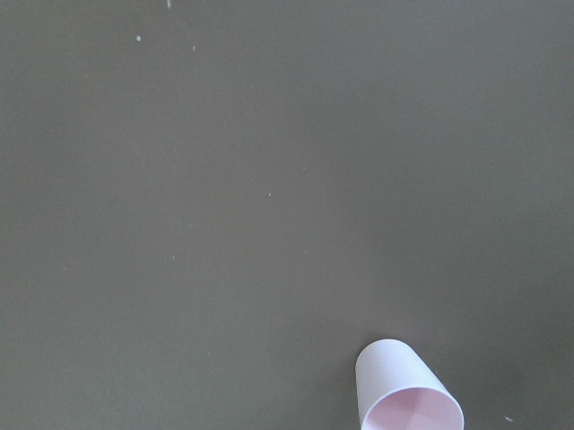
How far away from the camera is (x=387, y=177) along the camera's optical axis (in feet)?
1.133

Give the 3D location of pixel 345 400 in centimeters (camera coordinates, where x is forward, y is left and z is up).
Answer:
(39.9, -5.6, -17.6)

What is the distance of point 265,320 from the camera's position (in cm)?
37.6

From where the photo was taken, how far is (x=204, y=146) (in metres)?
0.336

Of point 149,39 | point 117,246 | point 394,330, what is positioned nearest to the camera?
point 149,39

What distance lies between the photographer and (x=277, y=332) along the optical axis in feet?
1.244

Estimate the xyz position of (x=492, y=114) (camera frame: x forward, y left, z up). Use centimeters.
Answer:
(33.4, -16.5, 8.3)

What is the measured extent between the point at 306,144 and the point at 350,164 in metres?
0.040

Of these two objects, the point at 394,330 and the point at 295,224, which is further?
the point at 394,330

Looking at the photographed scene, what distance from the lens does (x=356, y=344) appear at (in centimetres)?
38.4

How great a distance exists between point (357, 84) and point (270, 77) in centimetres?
6.8

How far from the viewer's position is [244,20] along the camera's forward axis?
1.032 feet

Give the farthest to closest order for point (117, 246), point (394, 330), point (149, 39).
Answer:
1. point (394, 330)
2. point (117, 246)
3. point (149, 39)

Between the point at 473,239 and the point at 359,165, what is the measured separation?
121 mm

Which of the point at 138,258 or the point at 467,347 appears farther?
the point at 467,347

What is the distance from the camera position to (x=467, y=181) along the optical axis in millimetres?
347

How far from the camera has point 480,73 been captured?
326 millimetres

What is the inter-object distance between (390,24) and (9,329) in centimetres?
41.6

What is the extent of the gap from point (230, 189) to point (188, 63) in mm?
103

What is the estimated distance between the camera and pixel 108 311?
1.217 feet

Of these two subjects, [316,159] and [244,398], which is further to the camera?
[244,398]

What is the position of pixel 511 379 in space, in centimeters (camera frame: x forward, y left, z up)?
(39.6, -21.3, -15.4)

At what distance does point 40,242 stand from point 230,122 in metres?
0.192
